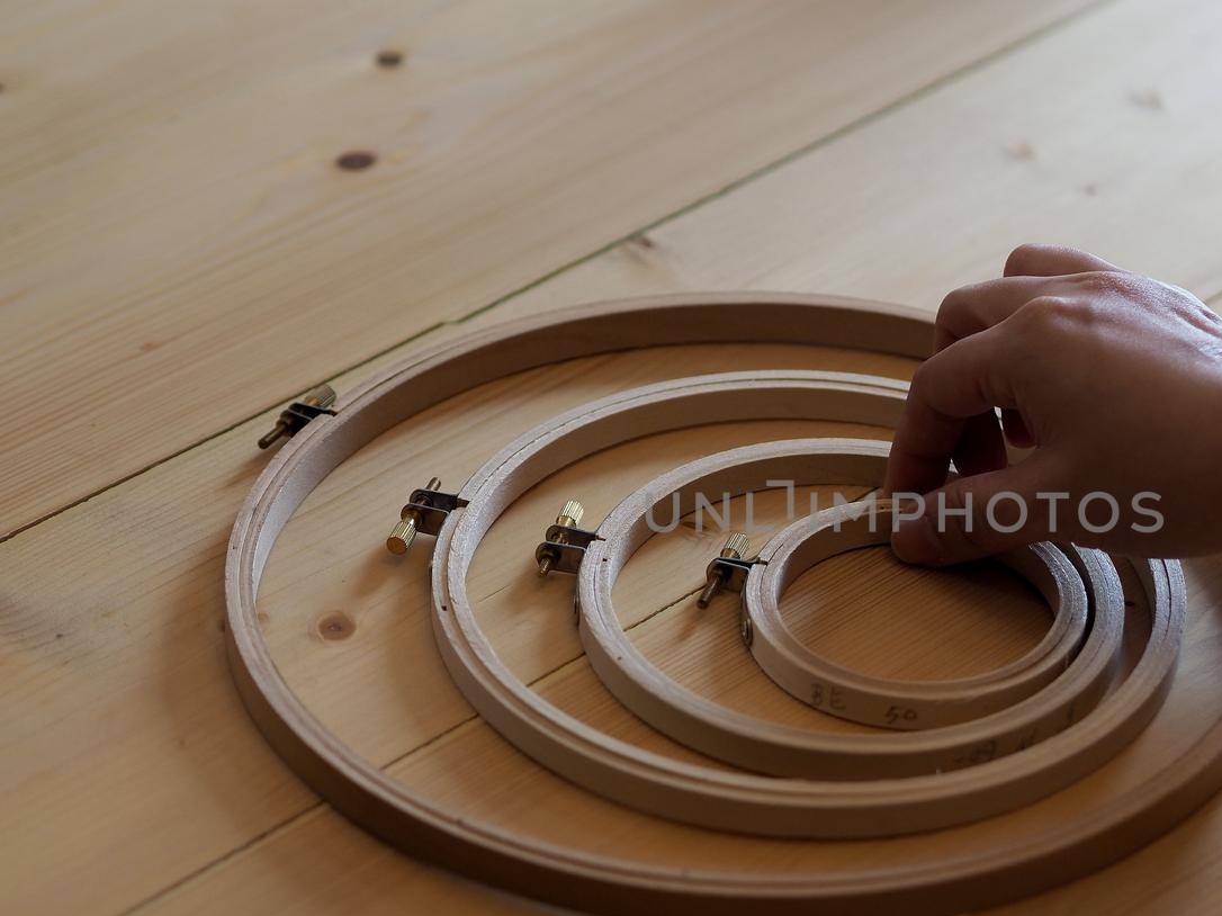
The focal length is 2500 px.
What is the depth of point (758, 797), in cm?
57.8
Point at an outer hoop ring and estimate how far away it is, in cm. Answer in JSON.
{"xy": [636, 879], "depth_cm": 55.8}
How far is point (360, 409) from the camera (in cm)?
68.2
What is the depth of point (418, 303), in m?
0.741
